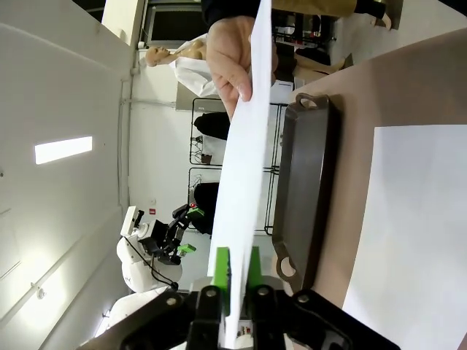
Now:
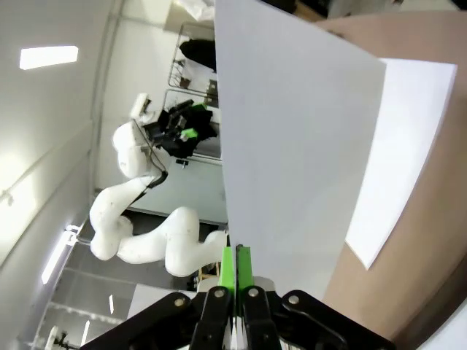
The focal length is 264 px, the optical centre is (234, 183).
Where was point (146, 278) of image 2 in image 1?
out of view
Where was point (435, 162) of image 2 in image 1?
out of view
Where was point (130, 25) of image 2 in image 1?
[142, 107]
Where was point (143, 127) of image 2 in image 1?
[139, 241]
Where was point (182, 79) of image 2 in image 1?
[203, 155]
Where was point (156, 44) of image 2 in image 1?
[171, 124]
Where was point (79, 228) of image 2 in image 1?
hidden
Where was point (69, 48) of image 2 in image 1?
[84, 138]
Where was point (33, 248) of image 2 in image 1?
[71, 336]
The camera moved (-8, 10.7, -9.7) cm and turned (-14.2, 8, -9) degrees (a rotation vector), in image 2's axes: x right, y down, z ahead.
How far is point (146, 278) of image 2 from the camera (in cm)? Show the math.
Same point in image 1: out of view, so can't triangulate
Depth by eye: about 360.4 cm
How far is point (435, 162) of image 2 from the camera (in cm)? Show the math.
Same point in image 1: out of view, so can't triangulate
Depth by eye: about 24.3 cm
